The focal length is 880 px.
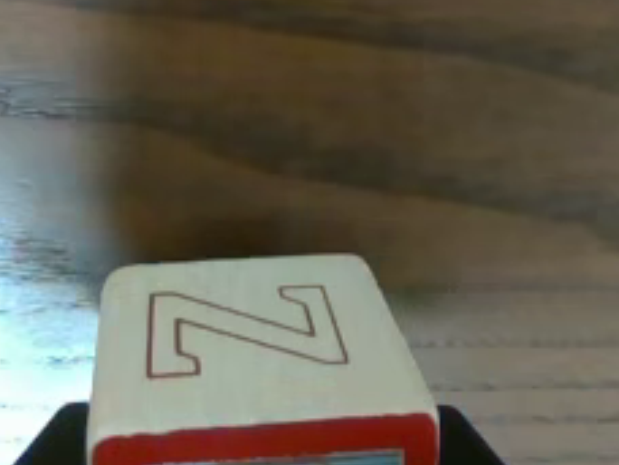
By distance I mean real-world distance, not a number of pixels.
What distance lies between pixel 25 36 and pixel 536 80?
0.061 metres

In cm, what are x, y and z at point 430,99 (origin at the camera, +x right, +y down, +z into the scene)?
(1.4, -1.6, 10.7)

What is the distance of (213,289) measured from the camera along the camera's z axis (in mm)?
93

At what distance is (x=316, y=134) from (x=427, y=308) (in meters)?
0.028

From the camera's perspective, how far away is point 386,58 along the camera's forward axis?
0.343ft

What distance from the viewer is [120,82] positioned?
103 millimetres

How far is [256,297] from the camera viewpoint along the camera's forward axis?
0.092 m

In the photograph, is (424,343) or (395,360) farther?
(424,343)

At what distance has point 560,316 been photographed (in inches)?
4.69

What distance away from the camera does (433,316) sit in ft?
0.385

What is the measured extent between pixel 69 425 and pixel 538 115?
0.065 metres

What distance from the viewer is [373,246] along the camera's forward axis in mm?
113

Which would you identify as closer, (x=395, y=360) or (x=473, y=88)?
(x=395, y=360)

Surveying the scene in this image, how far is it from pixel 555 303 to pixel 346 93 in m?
0.040

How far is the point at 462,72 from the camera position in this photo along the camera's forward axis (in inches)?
4.17

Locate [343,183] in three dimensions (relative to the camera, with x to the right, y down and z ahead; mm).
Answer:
(4, -6, 110)

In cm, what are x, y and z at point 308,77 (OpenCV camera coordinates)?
(0.0, -1.9, 10.4)

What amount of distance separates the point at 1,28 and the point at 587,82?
0.231 ft

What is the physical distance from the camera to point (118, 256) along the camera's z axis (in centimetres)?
11.0
